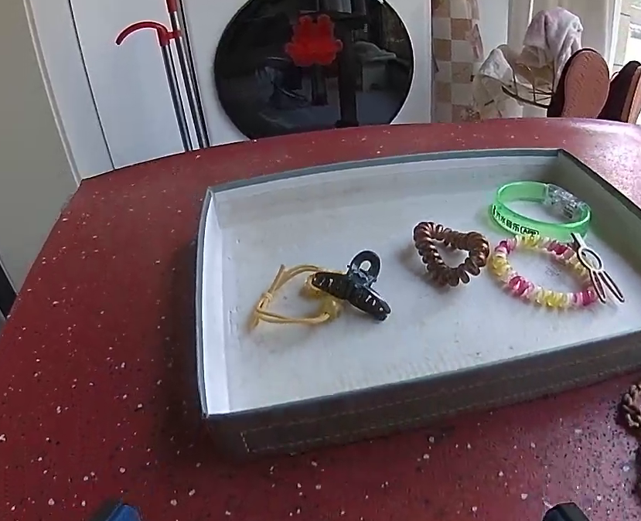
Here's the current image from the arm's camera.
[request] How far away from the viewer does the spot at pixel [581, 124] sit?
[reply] 52 centimetres
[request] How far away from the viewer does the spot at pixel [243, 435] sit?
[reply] 18 centimetres
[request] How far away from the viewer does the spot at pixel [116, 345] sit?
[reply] 27 centimetres
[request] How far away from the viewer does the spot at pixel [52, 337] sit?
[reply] 29 centimetres
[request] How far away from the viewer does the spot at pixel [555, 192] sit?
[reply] 34 centimetres
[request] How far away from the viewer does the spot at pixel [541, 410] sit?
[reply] 20 centimetres
